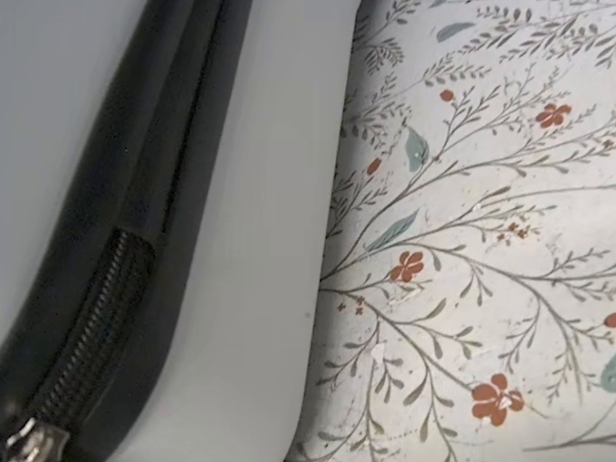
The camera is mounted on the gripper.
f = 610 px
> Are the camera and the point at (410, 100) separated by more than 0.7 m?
No
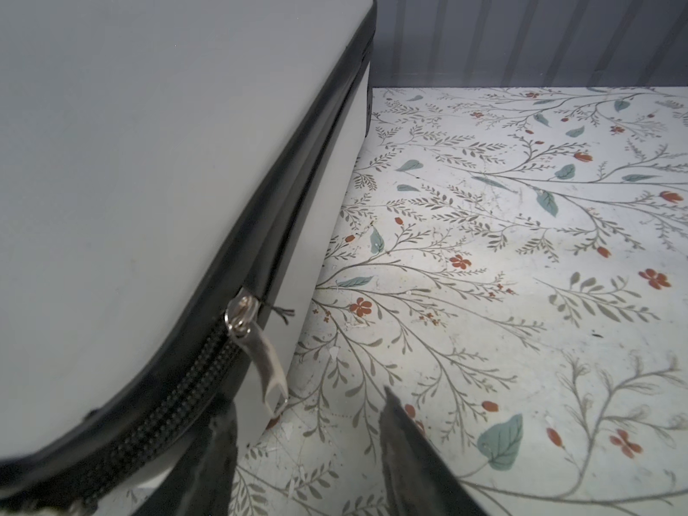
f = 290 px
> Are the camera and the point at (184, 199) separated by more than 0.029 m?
Yes
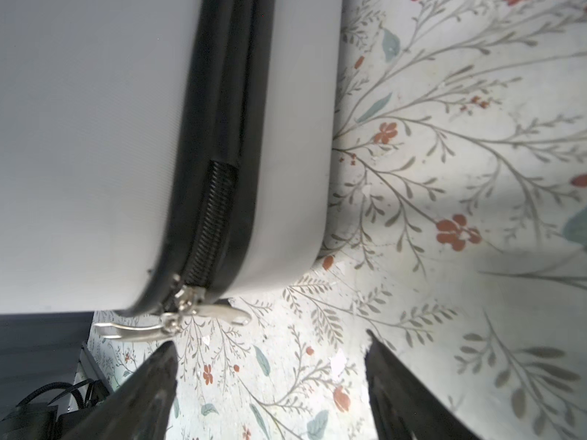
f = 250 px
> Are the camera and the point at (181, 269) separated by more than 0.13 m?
No
